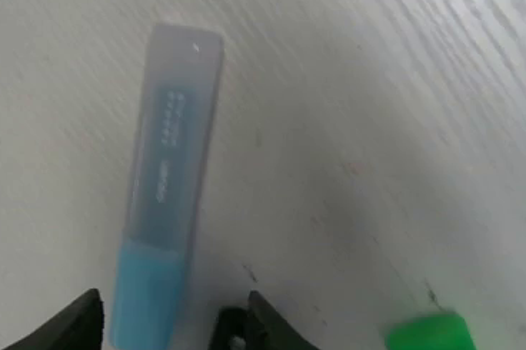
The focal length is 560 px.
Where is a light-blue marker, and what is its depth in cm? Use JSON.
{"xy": [185, 56], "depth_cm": 18.0}
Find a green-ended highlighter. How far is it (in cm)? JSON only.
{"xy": [432, 349], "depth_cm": 18.1}
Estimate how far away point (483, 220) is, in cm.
17.6
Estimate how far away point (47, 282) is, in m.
0.231
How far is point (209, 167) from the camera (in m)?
0.195
